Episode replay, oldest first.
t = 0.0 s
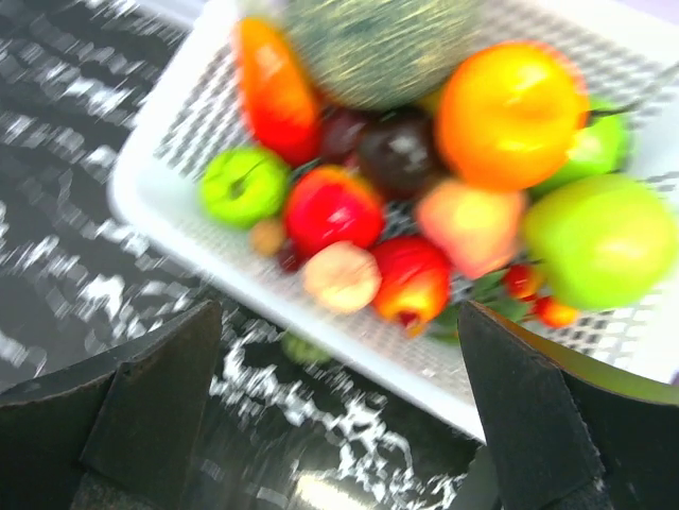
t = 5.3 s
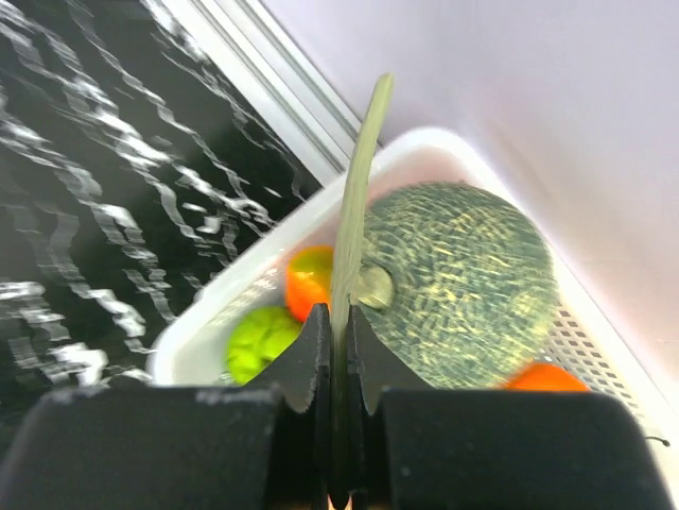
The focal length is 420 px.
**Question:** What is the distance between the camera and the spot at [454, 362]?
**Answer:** 16.0 cm

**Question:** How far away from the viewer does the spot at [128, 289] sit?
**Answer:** 36.0 cm

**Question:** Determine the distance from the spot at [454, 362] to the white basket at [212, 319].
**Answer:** 17.3 cm

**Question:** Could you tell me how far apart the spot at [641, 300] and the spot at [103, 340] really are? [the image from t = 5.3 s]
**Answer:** 40.7 cm

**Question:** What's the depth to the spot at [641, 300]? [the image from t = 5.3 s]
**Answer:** 24.5 cm

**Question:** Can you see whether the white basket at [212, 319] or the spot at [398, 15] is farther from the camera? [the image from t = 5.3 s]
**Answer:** the white basket at [212, 319]

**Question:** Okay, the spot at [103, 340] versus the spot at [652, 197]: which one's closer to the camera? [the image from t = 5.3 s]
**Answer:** the spot at [652, 197]

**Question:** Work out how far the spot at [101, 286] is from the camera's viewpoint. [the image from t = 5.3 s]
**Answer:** 35.7 cm

